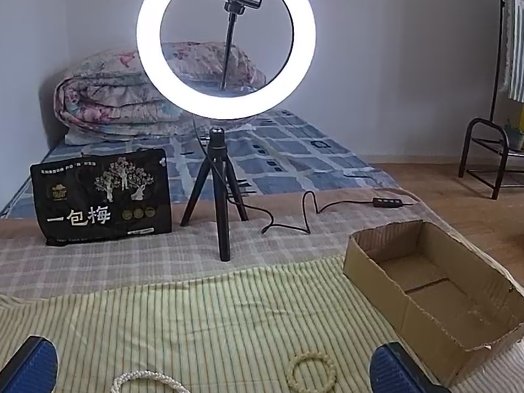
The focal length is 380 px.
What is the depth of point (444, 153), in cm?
203.1
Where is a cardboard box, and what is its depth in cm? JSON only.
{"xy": [448, 303], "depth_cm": 45.7}
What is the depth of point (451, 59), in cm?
173.4
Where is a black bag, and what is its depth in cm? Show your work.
Position in the image: (91, 198)
Edge pixels: (97, 155), (106, 239)
Size in the image = sqrt((106 - 97)**2 + (239 - 155)**2) = 84 px
Physical size ~ 14.5 cm
Distance = focal length * physical size / size in the image = 380 * 14.5 / 84 = 65.6 cm
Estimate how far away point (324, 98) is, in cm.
180.9
